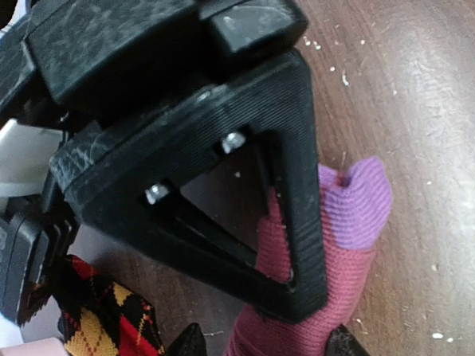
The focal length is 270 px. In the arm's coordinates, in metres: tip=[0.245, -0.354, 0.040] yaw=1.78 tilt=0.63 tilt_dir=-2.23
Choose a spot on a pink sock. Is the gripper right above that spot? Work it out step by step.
Pink sock: at (268, 350)
Where the gripper would land: (264, 338)
Error right in the image ≈ 0.002 m
Error up in the image ≈ -0.005 m
Image right, in the arm's axes = (cos(yaw), sin(yaw)) = (cos(1.78), sin(1.78)) = (-0.208, 0.978)
Image up, in the arm's axes = (-sin(yaw), cos(yaw)) = (-0.978, -0.208)
Move = error right × image right + error up × image up = 0.002 × (-0.208, 0.978) + (-0.005) × (-0.978, -0.208) = (0.004, 0.003) m
Goal = tip + move = (0.245, -0.354) + (0.004, 0.003) = (0.249, -0.351) m
Distance to move = √(0.004² + 0.003²) = 0.005 m
Lined up (within 0.02 m)? 0.005 < 0.02, so yes
